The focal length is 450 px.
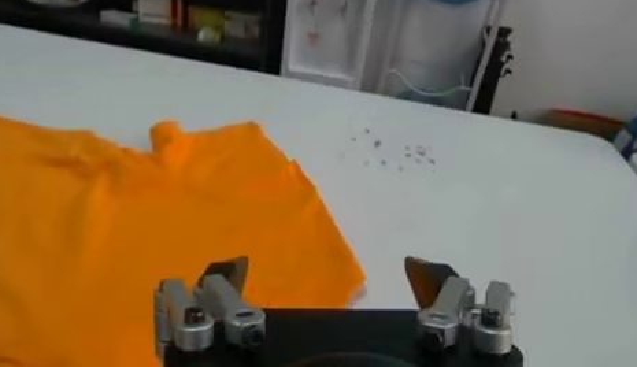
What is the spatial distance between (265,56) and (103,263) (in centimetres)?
148.1

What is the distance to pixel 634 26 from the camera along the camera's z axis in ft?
5.619

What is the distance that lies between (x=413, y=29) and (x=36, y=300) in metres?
1.739

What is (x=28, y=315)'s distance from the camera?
300 mm

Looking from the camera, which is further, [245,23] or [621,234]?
[245,23]

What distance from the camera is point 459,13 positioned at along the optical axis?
5.736 ft

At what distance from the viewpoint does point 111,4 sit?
191.1cm

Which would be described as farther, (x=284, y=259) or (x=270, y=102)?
(x=270, y=102)

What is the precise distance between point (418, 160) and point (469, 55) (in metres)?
1.474

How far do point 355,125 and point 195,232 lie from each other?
283mm

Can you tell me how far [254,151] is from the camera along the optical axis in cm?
50.4

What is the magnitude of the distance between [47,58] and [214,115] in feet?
0.961

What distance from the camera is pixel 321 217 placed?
1.393ft

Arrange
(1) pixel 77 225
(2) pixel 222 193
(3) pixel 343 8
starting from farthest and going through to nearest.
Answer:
(3) pixel 343 8
(2) pixel 222 193
(1) pixel 77 225

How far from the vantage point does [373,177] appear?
1.635ft

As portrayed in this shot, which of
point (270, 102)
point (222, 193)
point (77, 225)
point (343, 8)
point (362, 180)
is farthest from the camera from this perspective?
point (343, 8)

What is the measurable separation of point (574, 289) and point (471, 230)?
0.098 m

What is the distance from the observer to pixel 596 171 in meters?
0.575

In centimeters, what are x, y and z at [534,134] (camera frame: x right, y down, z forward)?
(30.9, -7.0, 64.3)

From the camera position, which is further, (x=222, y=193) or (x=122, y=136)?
(x=122, y=136)

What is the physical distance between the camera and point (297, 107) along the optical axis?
61.4cm

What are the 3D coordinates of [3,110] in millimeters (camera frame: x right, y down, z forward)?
(-369, -86, 507)

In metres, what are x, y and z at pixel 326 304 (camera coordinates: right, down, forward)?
(0.006, 0.091, 0.344)
